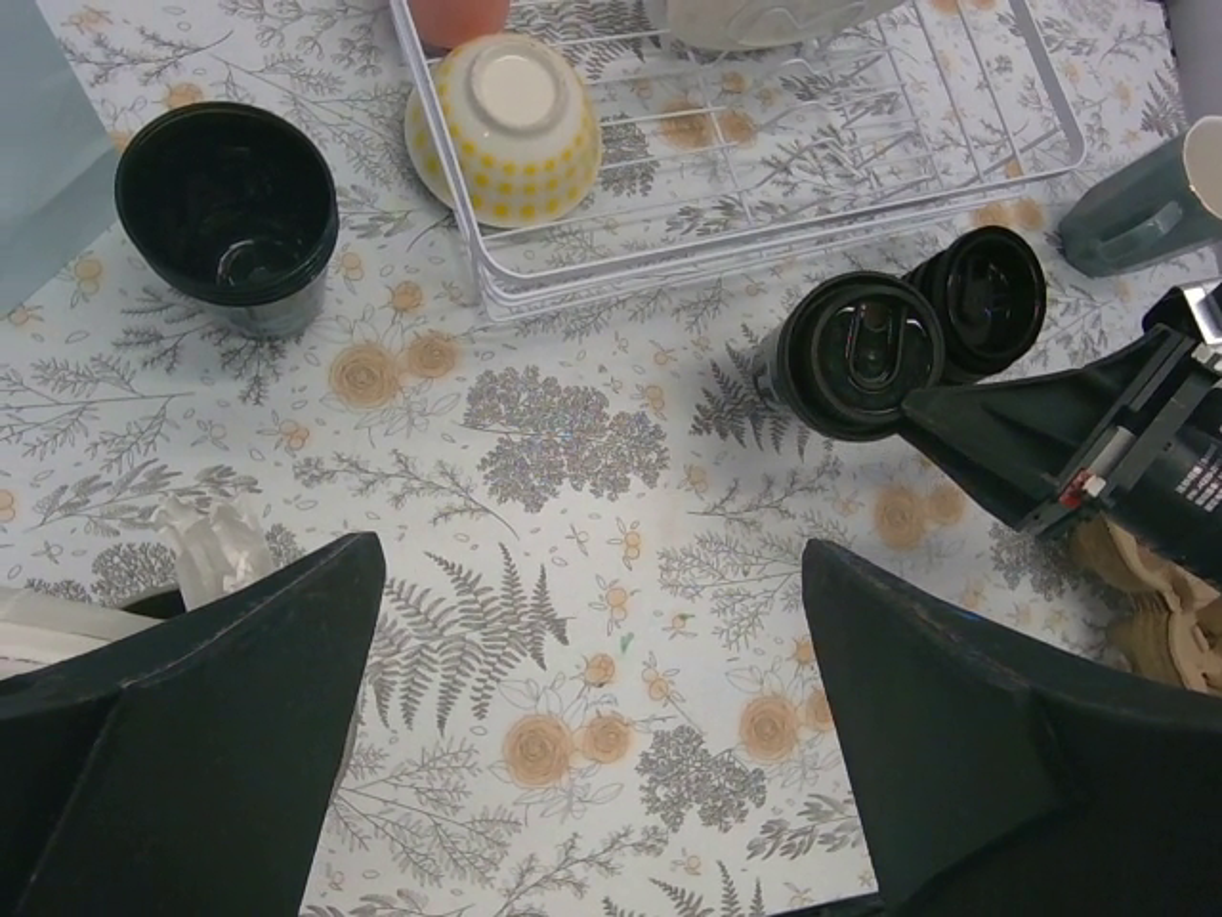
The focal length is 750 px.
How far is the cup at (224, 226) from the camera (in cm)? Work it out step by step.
Actual size ≈ 9.0 cm
Edge pixels: (179, 289), (297, 128)
Size in the image = √((297 − 179)² + (289 − 128)²) = 200 px
Depth = focal length × actual size ÷ size in the image = 750 × 9.0 ÷ 200 = 33.8 cm
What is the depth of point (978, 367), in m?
0.485
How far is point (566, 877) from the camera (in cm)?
41.9
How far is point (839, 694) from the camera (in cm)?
12.8
